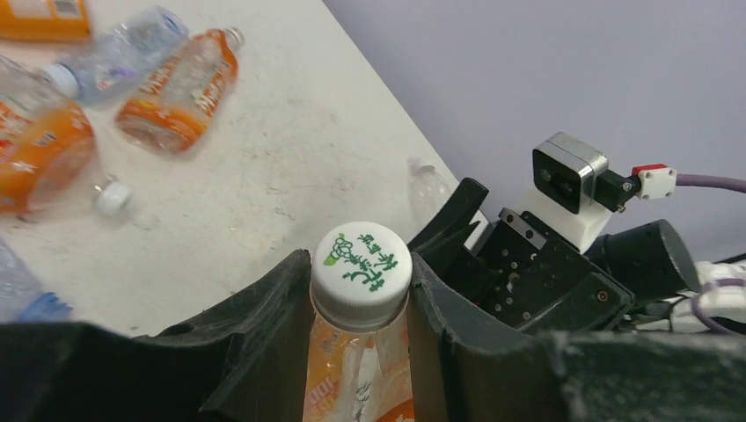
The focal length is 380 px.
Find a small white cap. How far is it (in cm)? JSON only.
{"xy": [361, 268], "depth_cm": 11.2}
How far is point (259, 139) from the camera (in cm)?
50.1
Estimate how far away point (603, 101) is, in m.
0.602
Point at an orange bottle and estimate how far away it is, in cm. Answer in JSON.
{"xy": [34, 19], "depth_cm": 34.9}
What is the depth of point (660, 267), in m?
0.260
